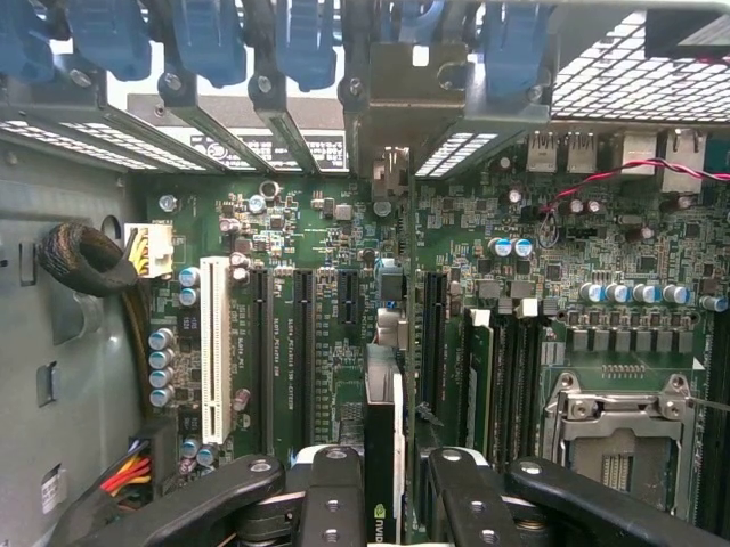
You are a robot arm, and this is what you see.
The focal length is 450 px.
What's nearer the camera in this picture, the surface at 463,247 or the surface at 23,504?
surface at 23,504

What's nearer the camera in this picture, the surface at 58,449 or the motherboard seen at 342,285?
surface at 58,449

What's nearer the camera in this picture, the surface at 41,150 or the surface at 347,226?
surface at 41,150

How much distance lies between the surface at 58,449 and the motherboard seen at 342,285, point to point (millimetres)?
128

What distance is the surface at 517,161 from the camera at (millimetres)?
202

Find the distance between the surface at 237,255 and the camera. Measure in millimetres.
205

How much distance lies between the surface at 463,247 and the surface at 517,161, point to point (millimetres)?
46

